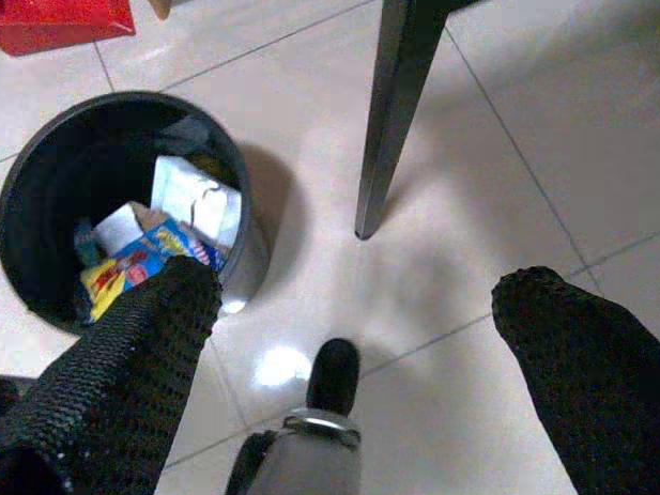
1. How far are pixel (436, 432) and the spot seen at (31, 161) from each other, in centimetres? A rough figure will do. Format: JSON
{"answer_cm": 60}
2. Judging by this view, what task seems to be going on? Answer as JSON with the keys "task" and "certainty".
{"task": "probably putting rubbish into a round bin or picking it out", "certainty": "moderate"}
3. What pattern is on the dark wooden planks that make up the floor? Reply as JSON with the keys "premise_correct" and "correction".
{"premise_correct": false, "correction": "The floor is not dark wooden planks; it is made of pale, shiny tiles."}
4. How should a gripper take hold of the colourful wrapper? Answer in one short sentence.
Pinch it gently by an edge that sticks up and lift it straight up.
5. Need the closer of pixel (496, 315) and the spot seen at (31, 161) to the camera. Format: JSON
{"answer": "pixel (496, 315)"}
